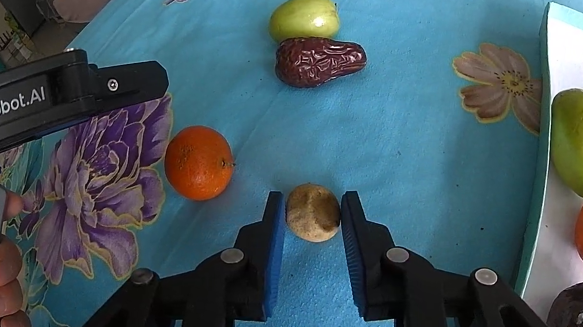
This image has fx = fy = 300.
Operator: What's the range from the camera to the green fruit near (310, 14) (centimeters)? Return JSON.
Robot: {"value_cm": 18.6}
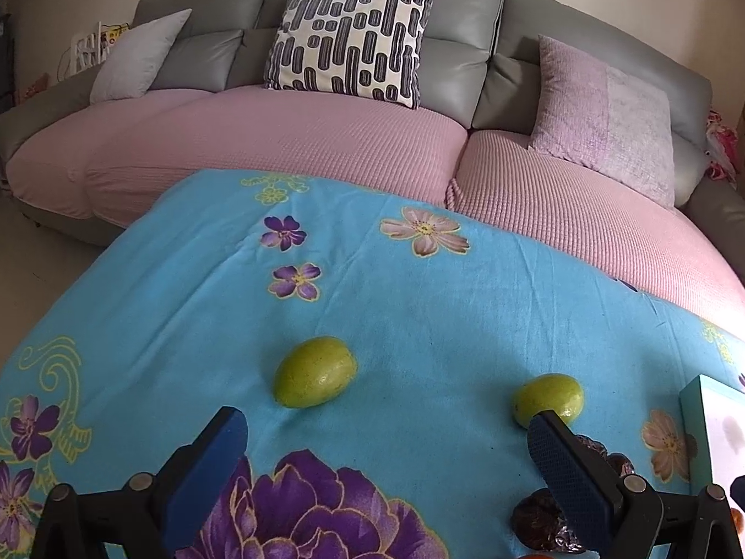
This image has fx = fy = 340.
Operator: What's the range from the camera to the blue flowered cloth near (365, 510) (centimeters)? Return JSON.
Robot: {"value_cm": 15.2}
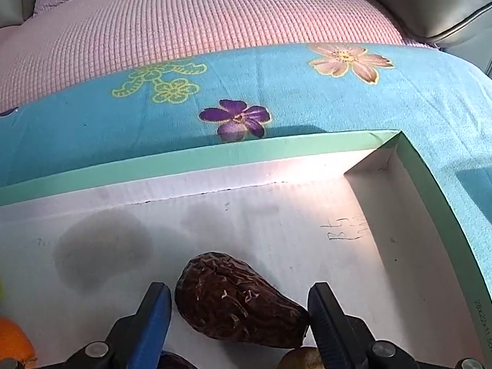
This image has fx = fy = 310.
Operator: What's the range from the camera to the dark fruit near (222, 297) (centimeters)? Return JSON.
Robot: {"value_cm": 10.7}
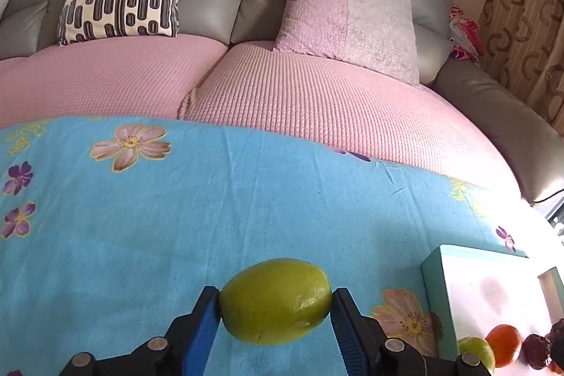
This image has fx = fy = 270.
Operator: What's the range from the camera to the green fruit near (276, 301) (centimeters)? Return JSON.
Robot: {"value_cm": 10.2}
